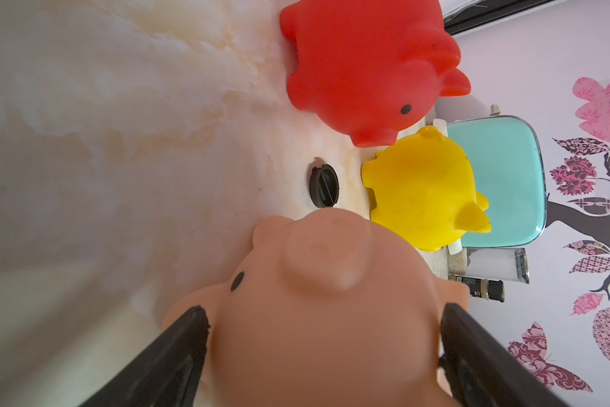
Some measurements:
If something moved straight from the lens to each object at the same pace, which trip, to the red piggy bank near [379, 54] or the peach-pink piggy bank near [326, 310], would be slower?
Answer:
the red piggy bank
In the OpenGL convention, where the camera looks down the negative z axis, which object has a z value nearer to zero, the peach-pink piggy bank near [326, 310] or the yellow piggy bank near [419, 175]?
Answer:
the peach-pink piggy bank
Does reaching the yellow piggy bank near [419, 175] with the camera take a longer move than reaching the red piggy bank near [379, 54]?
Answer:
yes
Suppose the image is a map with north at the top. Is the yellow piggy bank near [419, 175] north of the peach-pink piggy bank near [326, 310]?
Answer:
yes
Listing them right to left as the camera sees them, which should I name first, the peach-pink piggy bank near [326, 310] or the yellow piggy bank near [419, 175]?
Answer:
the yellow piggy bank
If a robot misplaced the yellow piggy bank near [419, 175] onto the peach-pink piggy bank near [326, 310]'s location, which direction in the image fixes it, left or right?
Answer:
right
